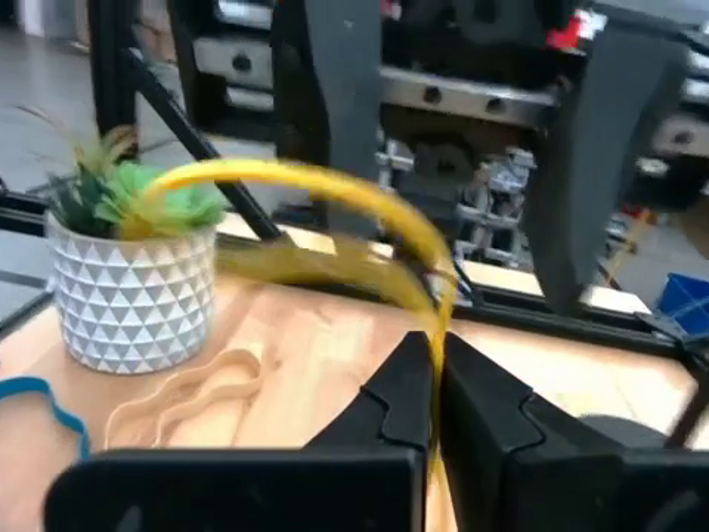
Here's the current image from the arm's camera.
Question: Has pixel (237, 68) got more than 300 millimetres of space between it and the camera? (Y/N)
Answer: N.

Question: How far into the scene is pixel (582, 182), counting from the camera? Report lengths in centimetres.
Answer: ~10.5 centimetres.

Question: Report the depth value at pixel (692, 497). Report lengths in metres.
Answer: ~0.034 metres.

